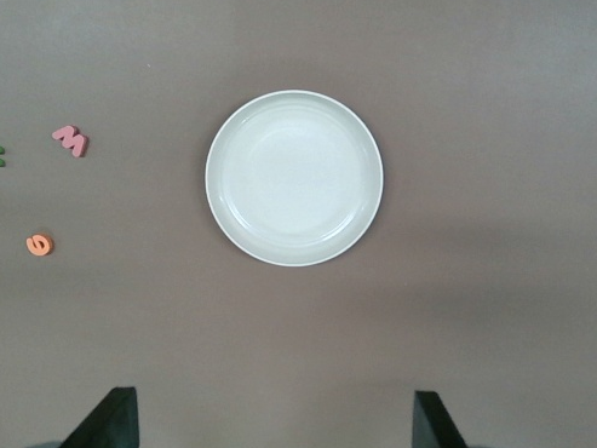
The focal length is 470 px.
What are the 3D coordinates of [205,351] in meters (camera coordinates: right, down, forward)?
(-0.120, 0.165, 0.604)

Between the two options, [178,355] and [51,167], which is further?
[178,355]

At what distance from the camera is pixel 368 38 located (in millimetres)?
510

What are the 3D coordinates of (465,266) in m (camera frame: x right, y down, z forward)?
(0.207, 0.053, 0.574)

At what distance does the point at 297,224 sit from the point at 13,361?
409 mm

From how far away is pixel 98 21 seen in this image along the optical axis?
19.89 inches

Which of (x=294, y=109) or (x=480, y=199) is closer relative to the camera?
(x=294, y=109)

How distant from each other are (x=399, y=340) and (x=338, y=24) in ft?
1.271

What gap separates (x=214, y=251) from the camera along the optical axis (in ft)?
1.871

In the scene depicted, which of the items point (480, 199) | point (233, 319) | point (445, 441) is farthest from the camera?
point (233, 319)

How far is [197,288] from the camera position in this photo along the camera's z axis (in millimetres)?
582

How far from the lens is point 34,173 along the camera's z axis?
0.546 metres

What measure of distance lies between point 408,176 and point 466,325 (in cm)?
21.1

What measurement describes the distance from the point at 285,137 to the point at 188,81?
12.2cm

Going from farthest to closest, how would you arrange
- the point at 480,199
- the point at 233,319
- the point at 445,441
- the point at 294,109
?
the point at 233,319, the point at 480,199, the point at 294,109, the point at 445,441

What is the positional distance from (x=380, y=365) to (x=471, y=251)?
0.618ft

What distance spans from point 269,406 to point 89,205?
0.344 m

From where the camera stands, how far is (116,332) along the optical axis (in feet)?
1.958

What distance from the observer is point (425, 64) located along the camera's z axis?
0.517m

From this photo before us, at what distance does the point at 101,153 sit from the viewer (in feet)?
1.773

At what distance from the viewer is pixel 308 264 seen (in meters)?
0.553

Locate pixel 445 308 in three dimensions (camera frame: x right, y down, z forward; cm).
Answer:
(18.6, 10.7, 58.8)

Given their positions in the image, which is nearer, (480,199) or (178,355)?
(480,199)
